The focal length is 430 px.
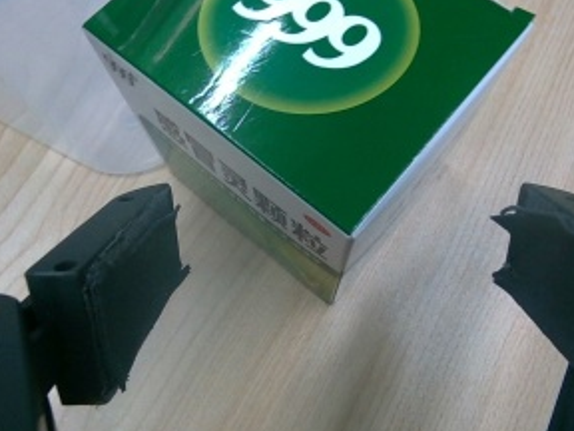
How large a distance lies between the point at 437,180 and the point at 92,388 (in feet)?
0.46

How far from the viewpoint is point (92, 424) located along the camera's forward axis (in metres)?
0.15

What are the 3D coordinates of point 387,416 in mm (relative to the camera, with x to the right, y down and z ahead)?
(34, 67, 142)

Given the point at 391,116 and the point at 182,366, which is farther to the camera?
the point at 182,366

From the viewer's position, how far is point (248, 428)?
0.14 m

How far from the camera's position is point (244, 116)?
0.10 meters

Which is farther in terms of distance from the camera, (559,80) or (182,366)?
(559,80)

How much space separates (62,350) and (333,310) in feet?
0.32

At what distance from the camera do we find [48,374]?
73 mm

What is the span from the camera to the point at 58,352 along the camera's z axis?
0.241ft

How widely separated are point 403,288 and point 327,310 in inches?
1.15

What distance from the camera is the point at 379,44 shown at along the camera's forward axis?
10.2cm

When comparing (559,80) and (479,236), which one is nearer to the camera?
(479,236)

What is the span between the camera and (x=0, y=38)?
8.30 inches

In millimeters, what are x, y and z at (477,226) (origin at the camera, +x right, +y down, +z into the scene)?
(74, 4, 164)

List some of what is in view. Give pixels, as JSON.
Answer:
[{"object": "box", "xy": [311, 110]}]

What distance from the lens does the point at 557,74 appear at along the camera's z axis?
188 millimetres

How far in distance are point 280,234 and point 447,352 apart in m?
0.07
